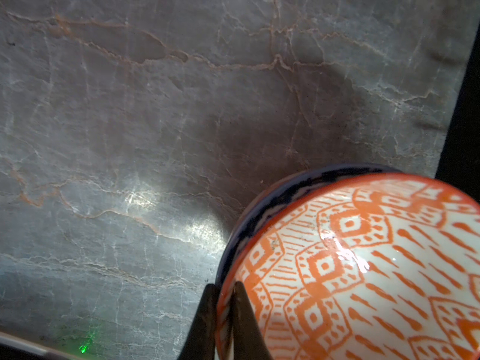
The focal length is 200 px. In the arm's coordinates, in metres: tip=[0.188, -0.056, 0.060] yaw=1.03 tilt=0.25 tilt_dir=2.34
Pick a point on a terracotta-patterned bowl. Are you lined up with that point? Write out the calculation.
Terracotta-patterned bowl: at (373, 273)
Going straight down, the gripper lands at: (222, 295)
Error right in the image ≈ 0.090 m
Error up in the image ≈ -0.006 m, after correcting for the viewing angle (in raw pixels, the point is above the landing spot)
Image right, in the arm's axes = (cos(yaw), sin(yaw)) = (cos(1.03), sin(1.03)) = (0.515, 0.857)
Image up, in the arm's axes = (-sin(yaw), cos(yaw)) = (-0.857, 0.515)
Move = error right * image right + error up * image up = 0.090 * (0.515, 0.857) + (-0.006) * (-0.857, 0.515) = (0.051, 0.074) m
Target = tip + move = (0.188, -0.056) + (0.051, 0.074) = (0.239, 0.018) m
Distance to move = sqrt(0.051^2 + 0.074^2) = 0.090 m
Lined up (within 0.02 m)? 0.090 >= 0.02, so no
